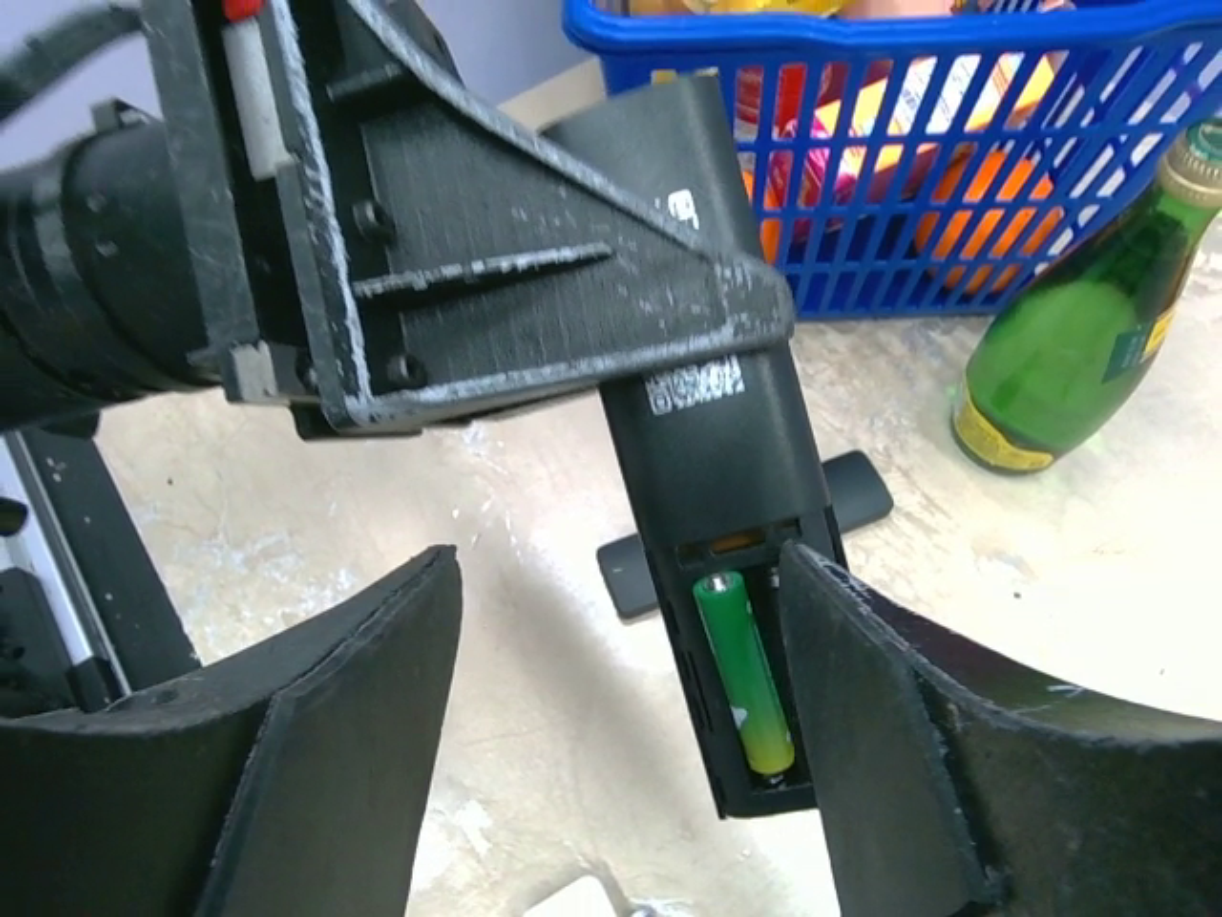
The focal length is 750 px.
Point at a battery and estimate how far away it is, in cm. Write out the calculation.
Pixel: (722, 600)
Edges: (715, 574), (778, 776)
Size in pixels = √((778 − 715)² + (776 − 574)²) = 212 px
Real size ≈ 4.3 cm
Distance from the camera = focal length × real size ÷ size in pixels = 750 × 4.3 ÷ 212 = 15.2 cm
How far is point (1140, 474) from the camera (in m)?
0.391
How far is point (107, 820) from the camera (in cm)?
5.3
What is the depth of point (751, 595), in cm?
15.1
